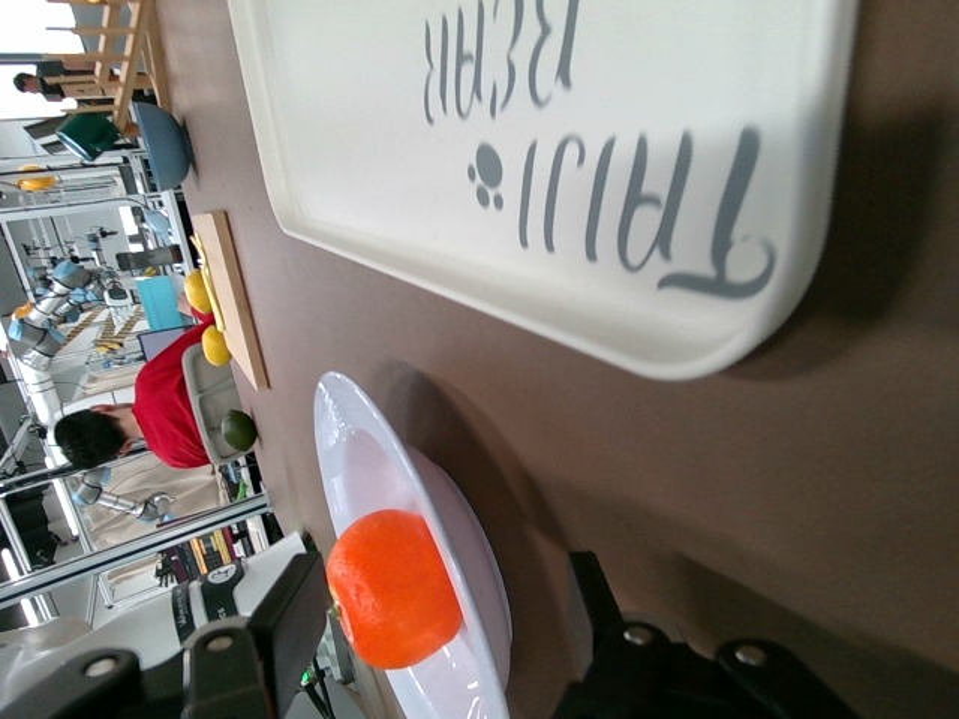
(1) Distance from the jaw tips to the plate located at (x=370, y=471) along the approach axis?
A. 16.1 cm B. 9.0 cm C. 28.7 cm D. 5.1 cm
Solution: A
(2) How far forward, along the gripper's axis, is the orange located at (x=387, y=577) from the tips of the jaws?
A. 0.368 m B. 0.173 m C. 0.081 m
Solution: C
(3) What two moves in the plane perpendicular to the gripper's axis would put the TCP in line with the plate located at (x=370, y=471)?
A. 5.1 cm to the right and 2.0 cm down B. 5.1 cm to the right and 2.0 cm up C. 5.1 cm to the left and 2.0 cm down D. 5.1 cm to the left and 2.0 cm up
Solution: C
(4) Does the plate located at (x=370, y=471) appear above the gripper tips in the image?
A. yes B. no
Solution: A
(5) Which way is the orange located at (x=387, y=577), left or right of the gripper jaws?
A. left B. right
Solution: A
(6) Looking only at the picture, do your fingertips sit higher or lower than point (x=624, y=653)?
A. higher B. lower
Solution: A
